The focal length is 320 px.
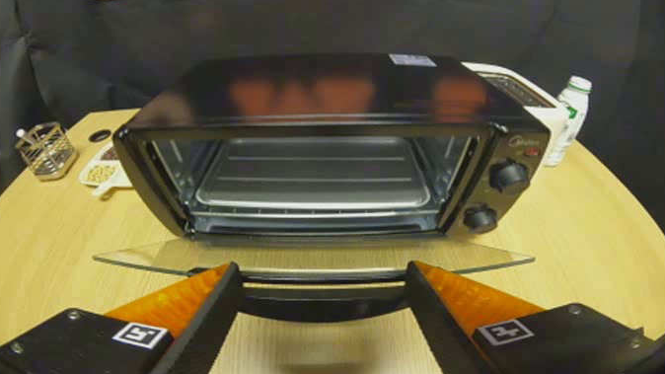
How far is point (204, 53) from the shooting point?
0.755m

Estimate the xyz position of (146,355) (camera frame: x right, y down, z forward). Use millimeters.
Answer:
(-49, 54, 65)

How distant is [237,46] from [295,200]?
0.639 metres

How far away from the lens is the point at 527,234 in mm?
383

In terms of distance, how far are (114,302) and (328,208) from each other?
27.7 centimetres

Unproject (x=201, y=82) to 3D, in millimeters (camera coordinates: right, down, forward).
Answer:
(-147, -132, 323)

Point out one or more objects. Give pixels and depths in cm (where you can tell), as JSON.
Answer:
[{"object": "table", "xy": [21, 256]}, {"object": "toaster oven", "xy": [327, 147], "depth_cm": 42.8}]

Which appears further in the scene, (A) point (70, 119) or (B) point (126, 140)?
(A) point (70, 119)

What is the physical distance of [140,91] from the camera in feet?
2.716

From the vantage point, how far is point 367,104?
0.260m

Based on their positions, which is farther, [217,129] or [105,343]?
[217,129]

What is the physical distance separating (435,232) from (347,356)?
175 millimetres

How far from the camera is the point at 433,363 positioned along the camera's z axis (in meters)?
0.249

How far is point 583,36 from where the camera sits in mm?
674

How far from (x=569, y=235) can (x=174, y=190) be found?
516 millimetres

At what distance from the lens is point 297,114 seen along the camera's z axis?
0.795 ft

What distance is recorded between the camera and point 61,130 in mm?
487

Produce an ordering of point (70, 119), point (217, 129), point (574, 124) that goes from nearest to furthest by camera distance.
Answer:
point (217, 129) → point (574, 124) → point (70, 119)
